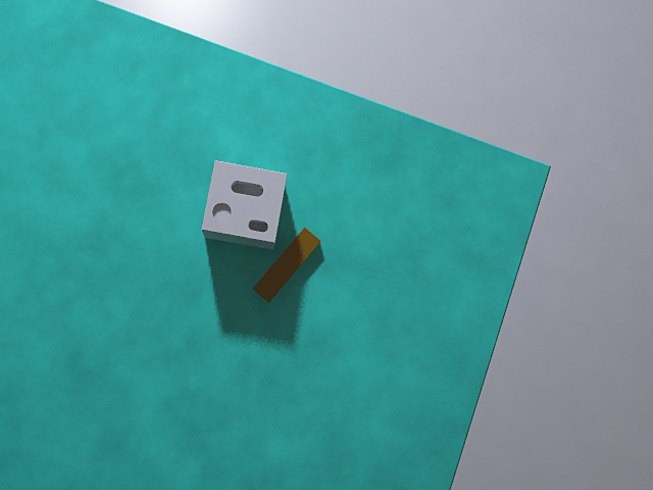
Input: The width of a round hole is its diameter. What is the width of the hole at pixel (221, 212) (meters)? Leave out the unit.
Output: 0.018
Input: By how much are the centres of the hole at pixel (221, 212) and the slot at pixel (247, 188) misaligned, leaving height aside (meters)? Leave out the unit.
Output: 0.034
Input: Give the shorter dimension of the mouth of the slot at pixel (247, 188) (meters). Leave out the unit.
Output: 0.012
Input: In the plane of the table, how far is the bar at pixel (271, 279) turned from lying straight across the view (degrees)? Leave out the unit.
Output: 50
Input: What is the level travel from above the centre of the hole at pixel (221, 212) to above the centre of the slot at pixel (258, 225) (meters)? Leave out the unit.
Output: 0.038
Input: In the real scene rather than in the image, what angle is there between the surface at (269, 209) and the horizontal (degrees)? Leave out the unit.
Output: 0
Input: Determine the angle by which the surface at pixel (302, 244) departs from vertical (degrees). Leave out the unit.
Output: 90
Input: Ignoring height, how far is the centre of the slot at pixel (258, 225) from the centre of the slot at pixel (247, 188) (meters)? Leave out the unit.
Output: 0.039
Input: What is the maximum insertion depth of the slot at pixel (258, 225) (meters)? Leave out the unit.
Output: 0.013
